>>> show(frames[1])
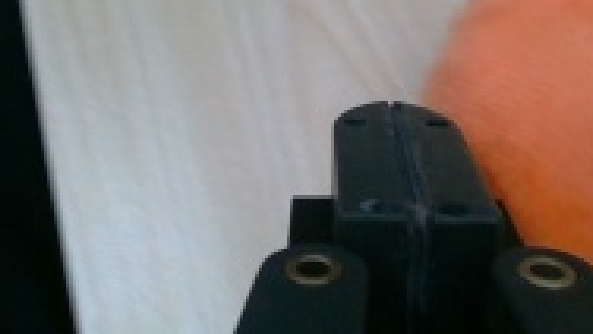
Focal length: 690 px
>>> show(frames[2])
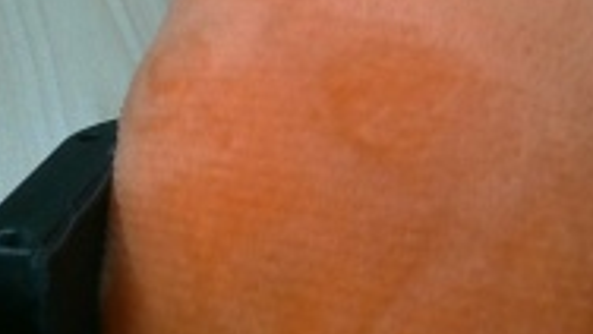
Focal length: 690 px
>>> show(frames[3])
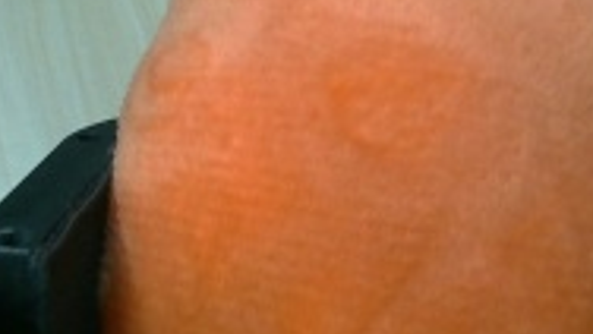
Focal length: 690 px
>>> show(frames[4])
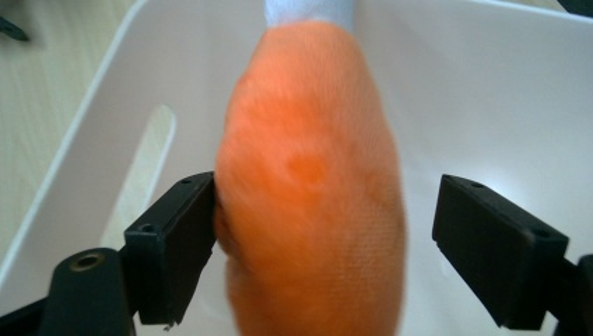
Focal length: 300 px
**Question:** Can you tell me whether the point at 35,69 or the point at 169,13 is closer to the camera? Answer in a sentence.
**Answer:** Comparing the point at 35,69 and the point at 169,13, the smaller distance from the camera belongs to the point at 169,13.

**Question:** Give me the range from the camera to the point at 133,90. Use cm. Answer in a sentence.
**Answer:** The distance between the lens and the point at 133,90 is 13.3cm.

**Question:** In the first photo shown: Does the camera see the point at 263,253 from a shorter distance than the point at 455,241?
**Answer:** Nope

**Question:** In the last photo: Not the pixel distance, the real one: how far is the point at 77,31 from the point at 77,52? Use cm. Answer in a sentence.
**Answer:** In the real scene, the point at 77,31 and the point at 77,52 are separated by 2.6cm, point to point.

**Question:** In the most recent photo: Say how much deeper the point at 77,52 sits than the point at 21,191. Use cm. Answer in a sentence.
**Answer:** Subtracting the depth of the point at 21,191 from that of the point at 77,52 gives 4.0cm.

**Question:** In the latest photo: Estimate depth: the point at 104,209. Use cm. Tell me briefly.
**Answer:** The camera is separated from the point at 104,209 by 13.5cm.

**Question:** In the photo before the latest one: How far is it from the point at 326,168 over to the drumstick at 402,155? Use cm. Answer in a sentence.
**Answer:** distance from the point at 326,168 to the drumstick at 402,155 is roughly 0.7cm

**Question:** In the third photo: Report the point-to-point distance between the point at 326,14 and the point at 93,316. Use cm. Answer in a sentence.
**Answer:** In the real scene, the point at 326,14 and the point at 93,316 are separated by 4.1cm, point to point.

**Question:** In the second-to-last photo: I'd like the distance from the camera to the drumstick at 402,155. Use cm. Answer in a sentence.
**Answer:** From where the picture was taken, the drumstick at 402,155 is about 6.2cm away.

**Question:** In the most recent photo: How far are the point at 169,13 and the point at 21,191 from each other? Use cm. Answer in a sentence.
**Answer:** The actual distance between the point at 169,13 and the point at 21,191 is close to 24.0cm.

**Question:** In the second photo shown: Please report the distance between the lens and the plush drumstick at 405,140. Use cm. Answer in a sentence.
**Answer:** The estimated depth of the plush drumstick at 405,140 from the camera is 6.0cm.

